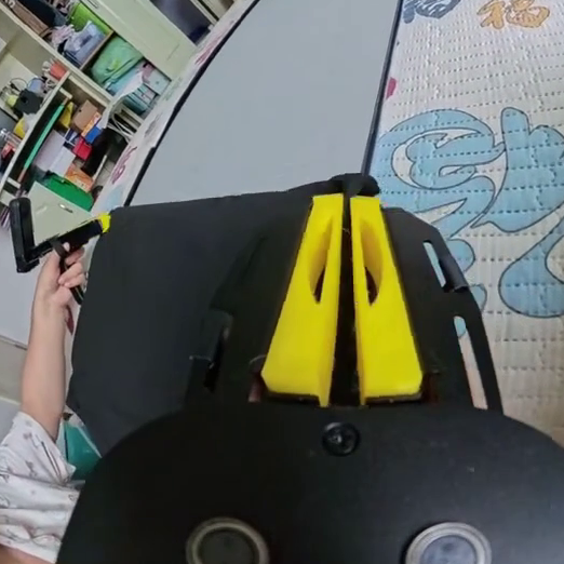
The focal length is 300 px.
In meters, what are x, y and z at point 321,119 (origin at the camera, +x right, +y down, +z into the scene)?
(0.041, -0.185, 0.313)

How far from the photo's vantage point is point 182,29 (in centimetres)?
279.8

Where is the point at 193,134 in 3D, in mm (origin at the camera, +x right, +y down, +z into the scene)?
(-183, -275, 544)

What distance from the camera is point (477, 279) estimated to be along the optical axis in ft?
0.579

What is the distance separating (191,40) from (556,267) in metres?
4.083

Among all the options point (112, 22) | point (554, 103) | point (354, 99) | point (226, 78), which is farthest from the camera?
point (112, 22)

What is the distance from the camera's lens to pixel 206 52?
0.810 metres

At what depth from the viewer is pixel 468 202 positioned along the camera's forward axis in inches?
7.49

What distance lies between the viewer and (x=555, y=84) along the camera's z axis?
144mm

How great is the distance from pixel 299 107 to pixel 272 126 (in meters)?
0.046

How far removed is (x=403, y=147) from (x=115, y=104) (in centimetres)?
267.9

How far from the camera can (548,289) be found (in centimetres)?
14.4

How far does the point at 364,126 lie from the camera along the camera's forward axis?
0.269 meters

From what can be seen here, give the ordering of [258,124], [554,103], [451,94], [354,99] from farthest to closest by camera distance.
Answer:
[258,124], [354,99], [451,94], [554,103]

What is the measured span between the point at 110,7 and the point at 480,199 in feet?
12.034

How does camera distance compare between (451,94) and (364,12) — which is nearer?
(451,94)

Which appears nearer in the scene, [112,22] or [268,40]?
[268,40]

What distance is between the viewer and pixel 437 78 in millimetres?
227

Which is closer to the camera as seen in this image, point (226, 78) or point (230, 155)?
point (230, 155)

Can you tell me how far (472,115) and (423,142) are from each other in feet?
0.170

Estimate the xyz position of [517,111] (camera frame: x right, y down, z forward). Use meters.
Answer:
(0.188, -0.130, 0.168)

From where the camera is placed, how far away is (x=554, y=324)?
0.453 ft

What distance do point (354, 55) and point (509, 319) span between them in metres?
0.358
